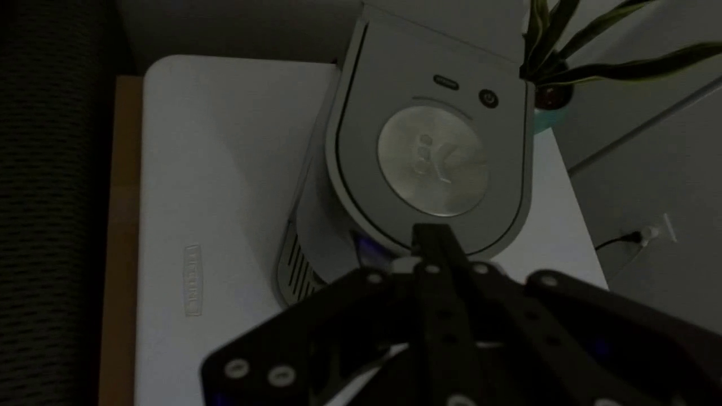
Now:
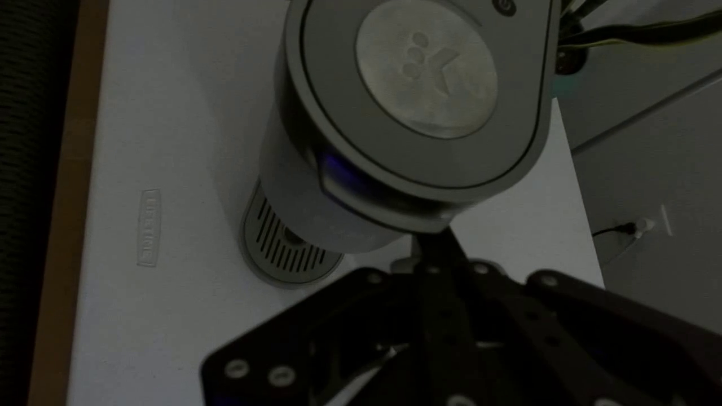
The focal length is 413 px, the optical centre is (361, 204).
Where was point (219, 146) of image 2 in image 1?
[248, 200]
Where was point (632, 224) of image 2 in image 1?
[637, 233]
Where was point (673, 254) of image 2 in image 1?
[680, 260]
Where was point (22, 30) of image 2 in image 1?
[68, 111]
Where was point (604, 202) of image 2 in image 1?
[608, 214]
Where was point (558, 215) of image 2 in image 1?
[563, 235]
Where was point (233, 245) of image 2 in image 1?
[267, 289]
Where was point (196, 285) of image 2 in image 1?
[238, 330]
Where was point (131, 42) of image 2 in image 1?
[165, 114]
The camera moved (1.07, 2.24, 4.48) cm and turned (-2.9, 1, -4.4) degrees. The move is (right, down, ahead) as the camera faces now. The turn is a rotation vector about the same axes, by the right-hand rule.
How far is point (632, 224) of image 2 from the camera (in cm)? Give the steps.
In image 1: (637, 233)
Lens distortion: small
Without the rotation = (637, 233) rotated by (2.9, -1, 4.4) degrees = (624, 232)
Shift in x = 624 - 632 = -8 px, too small to triangulate
Depth ≈ 89.7 cm
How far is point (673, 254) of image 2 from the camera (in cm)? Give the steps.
In image 1: (680, 260)
Lens distortion: small
Without the rotation = (680, 260) rotated by (2.9, -1, 4.4) degrees = (662, 262)
Shift in x = 662 - 673 = -11 px
Pixels from centre = 662 - 361 = 301 px
Depth = (focal length * move right - pixels from centre * move ahead) / shift = (413 * 1.07 - 301 * 4.48) / (-11) = (441.91 - 1348.48) / (-11) = -906.57 / (-11) = 82.4 cm
